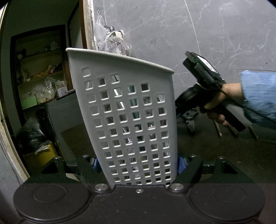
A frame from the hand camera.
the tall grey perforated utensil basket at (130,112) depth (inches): 3.5
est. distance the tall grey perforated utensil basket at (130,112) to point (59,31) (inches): 90.9
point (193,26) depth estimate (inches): 15.3
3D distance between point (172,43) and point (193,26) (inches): 5.2
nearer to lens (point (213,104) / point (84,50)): point (84,50)
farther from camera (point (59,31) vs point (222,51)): point (59,31)
